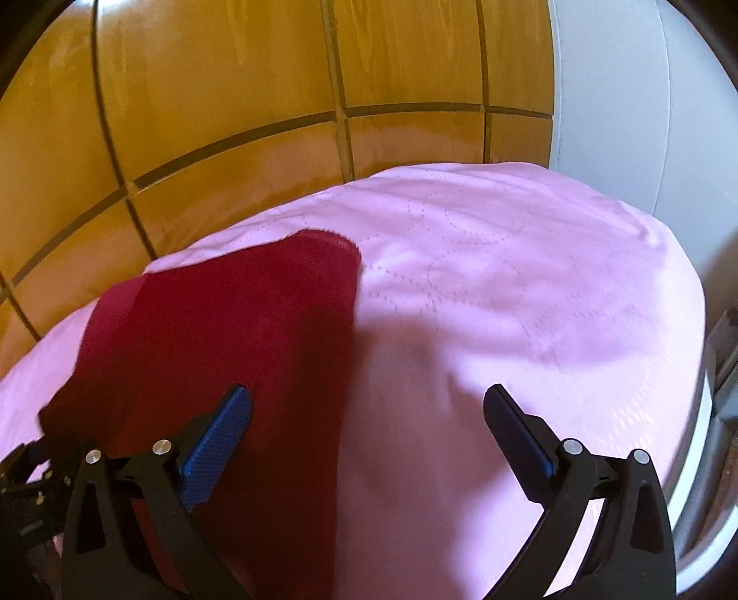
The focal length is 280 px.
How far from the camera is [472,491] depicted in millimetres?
112

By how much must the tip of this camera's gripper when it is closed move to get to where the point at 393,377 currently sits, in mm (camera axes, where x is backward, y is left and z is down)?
(-41, -14, 5)

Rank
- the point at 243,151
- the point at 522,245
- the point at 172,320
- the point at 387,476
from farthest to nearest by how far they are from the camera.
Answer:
the point at 243,151, the point at 522,245, the point at 172,320, the point at 387,476

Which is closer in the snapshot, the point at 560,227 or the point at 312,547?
the point at 312,547

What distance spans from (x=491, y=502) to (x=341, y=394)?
94mm

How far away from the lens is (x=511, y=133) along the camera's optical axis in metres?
0.555

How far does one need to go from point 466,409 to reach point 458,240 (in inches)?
7.73

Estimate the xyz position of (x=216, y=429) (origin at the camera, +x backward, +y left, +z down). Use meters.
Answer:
(-0.076, 0.048, 0.038)

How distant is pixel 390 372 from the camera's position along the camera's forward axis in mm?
173

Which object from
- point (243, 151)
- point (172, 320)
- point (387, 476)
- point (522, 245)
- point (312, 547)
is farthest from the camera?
point (243, 151)

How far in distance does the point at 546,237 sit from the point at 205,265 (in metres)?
0.346

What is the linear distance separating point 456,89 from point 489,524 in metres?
0.661

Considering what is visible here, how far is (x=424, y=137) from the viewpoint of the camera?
48.6cm

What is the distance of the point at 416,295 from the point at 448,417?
0.112 m

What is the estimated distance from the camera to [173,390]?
0.120 m

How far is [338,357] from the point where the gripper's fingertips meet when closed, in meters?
0.026

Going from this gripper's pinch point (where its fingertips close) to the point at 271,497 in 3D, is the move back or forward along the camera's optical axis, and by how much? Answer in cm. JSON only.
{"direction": "back", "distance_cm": 3.9}

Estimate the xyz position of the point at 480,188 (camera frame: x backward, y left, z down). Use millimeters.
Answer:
(-391, -175, -186)

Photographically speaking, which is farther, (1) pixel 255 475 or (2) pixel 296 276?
(2) pixel 296 276

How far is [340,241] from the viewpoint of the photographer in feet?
0.715

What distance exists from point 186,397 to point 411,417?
0.395ft

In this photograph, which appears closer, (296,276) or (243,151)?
(296,276)

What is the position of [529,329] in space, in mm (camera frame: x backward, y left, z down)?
(-182, -116, 15)

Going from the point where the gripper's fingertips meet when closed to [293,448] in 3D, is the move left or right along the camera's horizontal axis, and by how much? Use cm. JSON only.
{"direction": "left", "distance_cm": 3.2}

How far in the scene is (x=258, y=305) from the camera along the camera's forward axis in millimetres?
160

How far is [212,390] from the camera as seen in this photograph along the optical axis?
120mm

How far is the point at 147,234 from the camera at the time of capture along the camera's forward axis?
0.356 m
